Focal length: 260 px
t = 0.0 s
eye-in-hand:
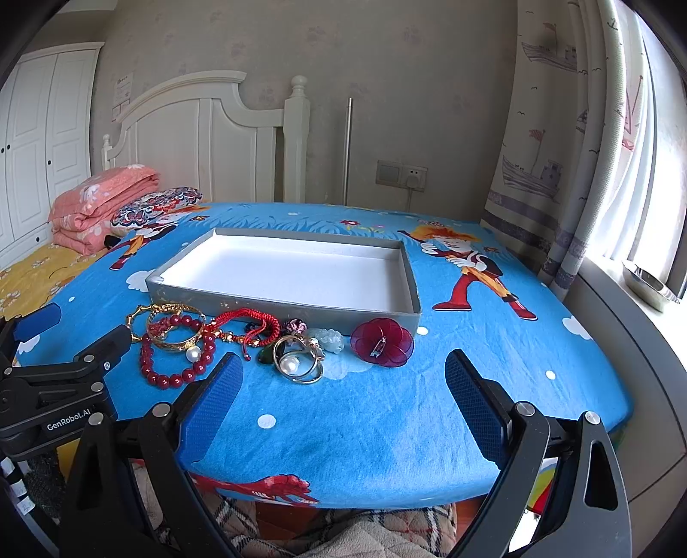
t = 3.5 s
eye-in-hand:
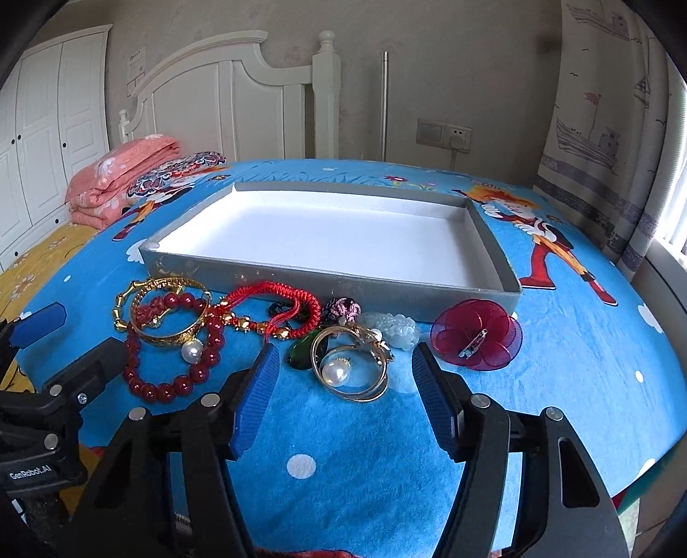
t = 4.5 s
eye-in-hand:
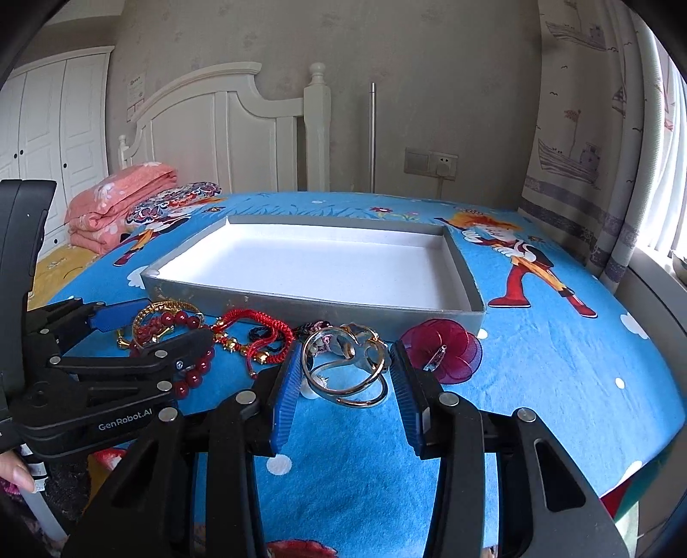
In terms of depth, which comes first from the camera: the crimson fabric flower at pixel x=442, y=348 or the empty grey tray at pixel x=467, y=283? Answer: the crimson fabric flower
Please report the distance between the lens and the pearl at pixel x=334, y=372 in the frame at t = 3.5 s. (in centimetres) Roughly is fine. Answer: about 12cm
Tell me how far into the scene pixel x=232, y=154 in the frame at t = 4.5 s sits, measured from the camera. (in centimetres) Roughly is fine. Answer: about 92cm
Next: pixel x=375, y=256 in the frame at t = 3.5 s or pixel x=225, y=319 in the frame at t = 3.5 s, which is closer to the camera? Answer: pixel x=225, y=319 in the frame at t = 3.5 s
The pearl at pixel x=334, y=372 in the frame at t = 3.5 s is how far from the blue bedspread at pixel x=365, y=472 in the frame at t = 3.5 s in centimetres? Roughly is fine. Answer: about 5cm
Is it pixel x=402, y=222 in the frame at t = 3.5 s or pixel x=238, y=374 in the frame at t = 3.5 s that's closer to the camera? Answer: pixel x=238, y=374 in the frame at t = 3.5 s
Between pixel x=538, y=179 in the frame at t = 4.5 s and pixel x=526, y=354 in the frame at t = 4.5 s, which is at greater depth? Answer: pixel x=538, y=179 in the frame at t = 4.5 s
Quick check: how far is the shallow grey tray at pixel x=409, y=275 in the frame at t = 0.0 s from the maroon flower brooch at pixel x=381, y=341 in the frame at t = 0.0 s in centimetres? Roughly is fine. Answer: about 12cm
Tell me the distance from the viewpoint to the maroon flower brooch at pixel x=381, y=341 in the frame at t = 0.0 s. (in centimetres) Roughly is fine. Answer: about 20cm
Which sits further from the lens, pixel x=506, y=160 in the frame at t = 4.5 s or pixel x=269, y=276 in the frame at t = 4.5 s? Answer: pixel x=506, y=160 in the frame at t = 4.5 s
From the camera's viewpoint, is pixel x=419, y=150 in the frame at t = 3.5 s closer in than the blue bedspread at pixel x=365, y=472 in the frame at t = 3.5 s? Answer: no
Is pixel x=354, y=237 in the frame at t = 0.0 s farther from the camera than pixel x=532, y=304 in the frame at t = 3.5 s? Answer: yes
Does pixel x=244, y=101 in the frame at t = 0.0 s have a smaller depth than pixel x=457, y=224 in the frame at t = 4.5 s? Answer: no
